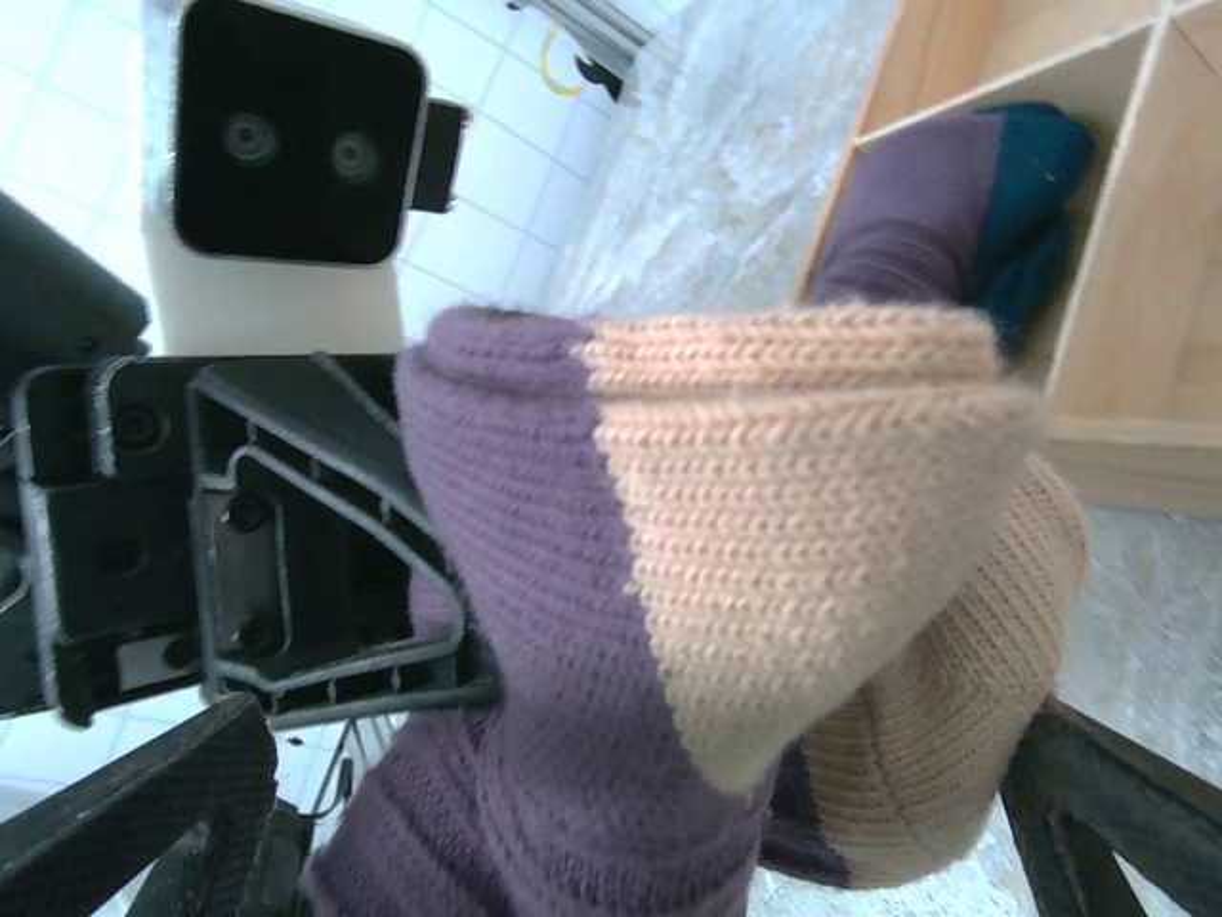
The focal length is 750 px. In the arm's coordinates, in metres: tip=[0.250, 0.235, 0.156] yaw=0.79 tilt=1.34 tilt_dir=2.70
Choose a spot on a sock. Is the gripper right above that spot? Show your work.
Sock: at (948, 205)
Spot straight below the gripper: (1208, 878)
Offset right in the picture: about 0.033 m (measured parallel to the ground, though from here the point appears left of the landing spot)
Offset up in the picture: about 0.165 m
Picture right, in the arm's axes = (cos(yaw), sin(yaw)) = (cos(0.79), sin(0.79)) = (0.704, 0.710)
Picture up, in the arm's axes = (-sin(yaw), cos(yaw)) = (-0.710, 0.704)
Move = offset right * picture right + offset up * picture up = 0.033 * (0.704, 0.710) + 0.165 * (-0.710, 0.704) = (-0.094, 0.140) m
New position = tip + move = (0.250, 0.235) + (-0.094, 0.140) = (0.156, 0.375) m
Distance to move = sqrt((-0.094)^2 + 0.140^2) = 0.169 m
Lined up (within 0.02 m)? 0.169 >= 0.02, so no
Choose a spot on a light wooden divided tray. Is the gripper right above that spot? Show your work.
Light wooden divided tray: at (1121, 354)
Spot straight below the gripper: (1208, 878)
Offset right in the picture: about 0.045 m (measured parallel to the ground, though from here the point appears left of the landing spot)
Offset up in the picture: about 0.101 m
Picture right, in the arm's axes = (cos(yaw), sin(yaw)) = (cos(0.79), sin(0.79)) = (0.704, 0.710)
Picture up, in the arm's axes = (-sin(yaw), cos(yaw)) = (-0.710, 0.704)
Move = offset right * picture right + offset up * picture up = 0.045 * (0.704, 0.710) + 0.101 * (-0.710, 0.704) = (-0.040, 0.103) m
New position = tip + move = (0.250, 0.235) + (-0.040, 0.103) = (0.210, 0.338) m
Distance to move = sqrt((-0.040)^2 + 0.103^2) = 0.110 m
Lined up (within 0.02 m)? 0.110 >= 0.02, so no
